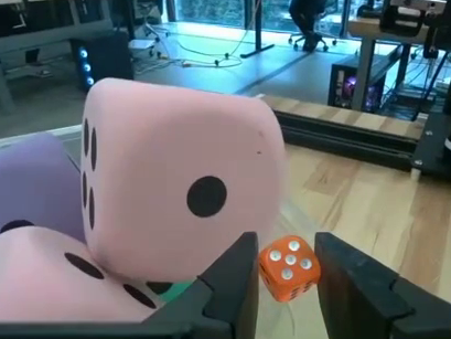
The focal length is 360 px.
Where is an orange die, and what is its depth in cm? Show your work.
Position in the image: (290, 268)
Edges: (273, 242), (303, 291)
Apparent span = sqrt((303 - 273)**2 + (291 - 242)**2) = 57 px
True span ~ 1.6 cm
Distance = focal length * true span / apparent span = 360 * 1.6 / 57 = 10.1 cm
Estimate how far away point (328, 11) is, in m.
3.997
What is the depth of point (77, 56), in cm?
310.4
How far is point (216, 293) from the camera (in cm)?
6.8
